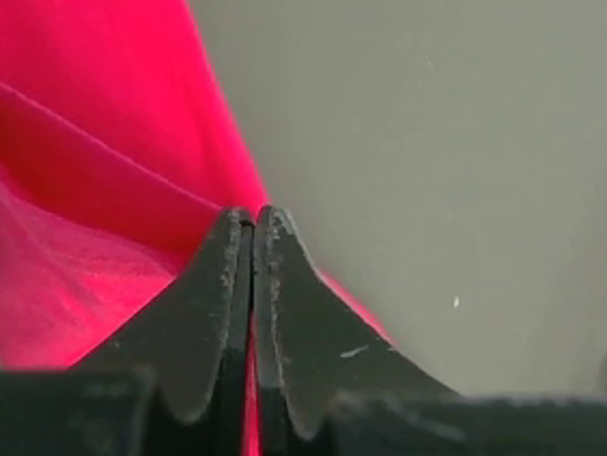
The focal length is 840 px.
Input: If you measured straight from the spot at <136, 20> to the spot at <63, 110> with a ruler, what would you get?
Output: 5.5 centimetres
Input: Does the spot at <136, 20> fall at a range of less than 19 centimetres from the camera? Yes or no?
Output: No
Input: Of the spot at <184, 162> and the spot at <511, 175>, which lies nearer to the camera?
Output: The spot at <184, 162>
